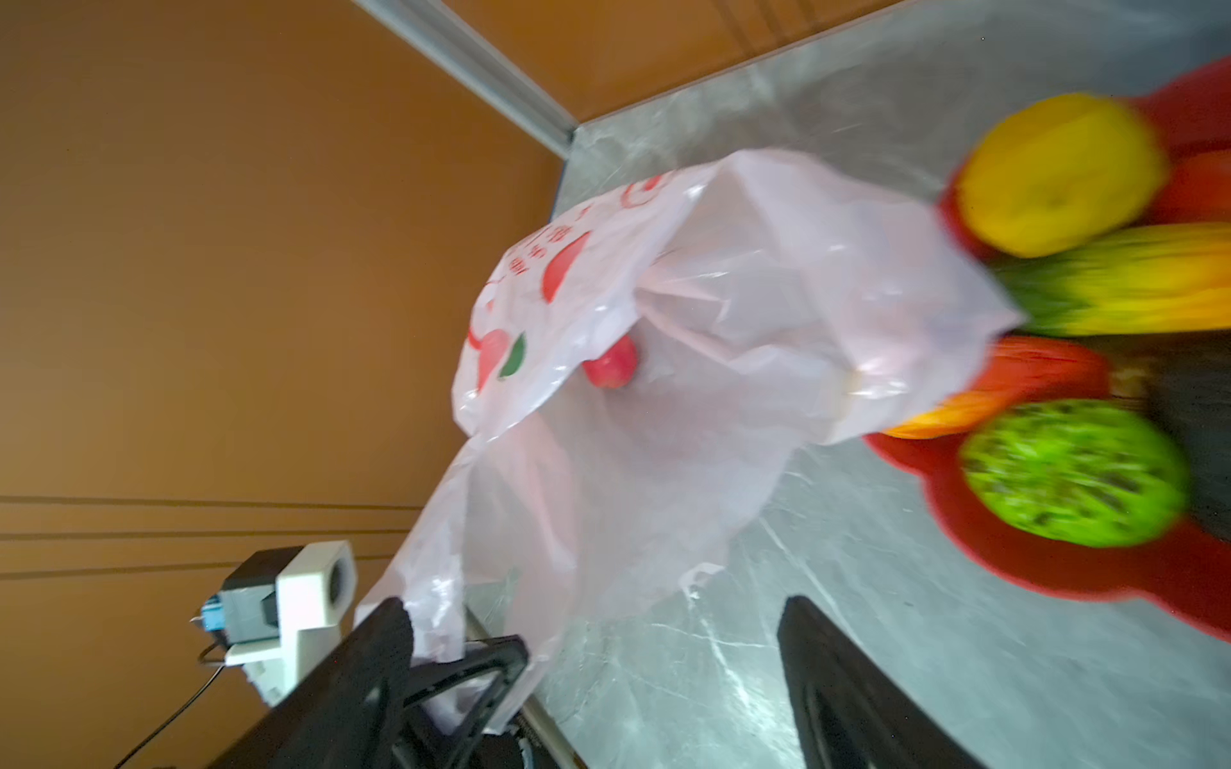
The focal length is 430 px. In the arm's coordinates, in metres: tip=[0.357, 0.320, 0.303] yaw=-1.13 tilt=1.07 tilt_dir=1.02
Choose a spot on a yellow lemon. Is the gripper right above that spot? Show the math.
Yellow lemon: pixel (1066, 172)
Going straight down, the gripper lands at: (902, 567)
Error right in the picture ≈ 0.121 m
Error up in the picture ≈ 0.170 m
Picture right, in the arm's axes = (cos(yaw), sin(yaw)) = (cos(-1.13), sin(-1.13)) = (0.427, -0.904)
Picture up, in the arm's axes = (-sin(yaw), cos(yaw)) = (0.904, 0.427)
Move = error right · picture right + error up · picture up = 0.121 · (0.427, -0.904) + 0.170 · (0.904, 0.427) = (0.205, -0.037) m
Target = tip + move = (0.357, 0.320) + (0.205, -0.037) = (0.562, 0.283) m
Length of the move = √(0.205² + (-0.037)²) = 0.208 m
Lined up (within 0.02 m)? 0.208 ≥ 0.02, so no
